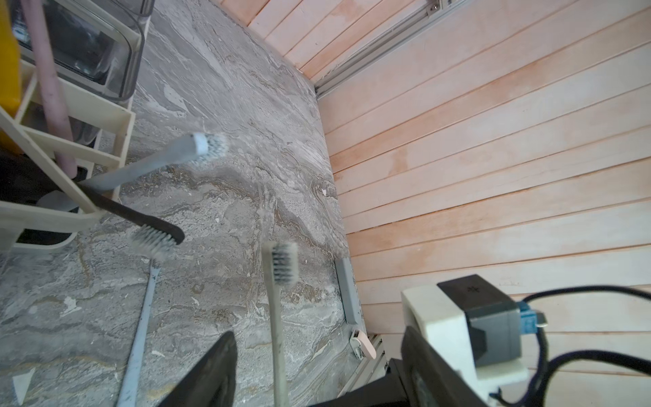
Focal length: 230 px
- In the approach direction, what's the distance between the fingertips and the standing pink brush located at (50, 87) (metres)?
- The forward distance from the fingertips along the approach axis to the standing pink brush located at (50, 87) is 0.08 m.
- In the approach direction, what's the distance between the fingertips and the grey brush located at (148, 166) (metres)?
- The forward distance from the fingertips along the approach axis to the grey brush located at (148, 166) is 0.05 m.
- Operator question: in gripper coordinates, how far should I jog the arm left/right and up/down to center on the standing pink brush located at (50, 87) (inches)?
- The alignment correction needed for the standing pink brush located at (50, 87) in gripper coordinates is 6 in to the left and 3 in up.
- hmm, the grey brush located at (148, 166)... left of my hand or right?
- In this image, the grey brush located at (148, 166) sits on the gripper's left.
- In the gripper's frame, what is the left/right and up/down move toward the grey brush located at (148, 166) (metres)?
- The sideways and vertical offset from the gripper's axis to the grey brush located at (148, 166) is 0.08 m to the left and 0.05 m up.
